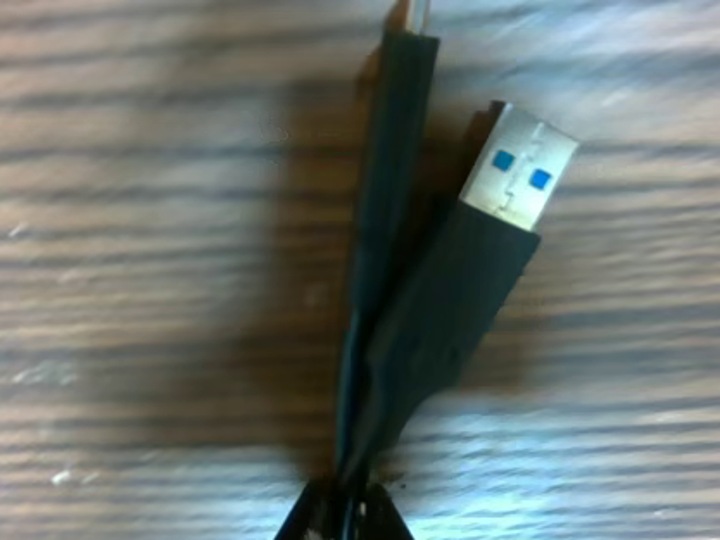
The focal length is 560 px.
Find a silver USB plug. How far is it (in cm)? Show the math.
Pixel: (529, 149)
Edge pixels: (495, 216), (543, 121)
Size in pixels = √((543 - 495)² + (216 - 121)²) = 106 px
Real size ≈ 1.4 cm
Depth = focal length × real size / size in pixels = 560 × 1.4 / 106 = 7.4 cm
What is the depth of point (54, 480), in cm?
9.7
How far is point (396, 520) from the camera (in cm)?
7.7
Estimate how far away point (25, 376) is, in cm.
9.1
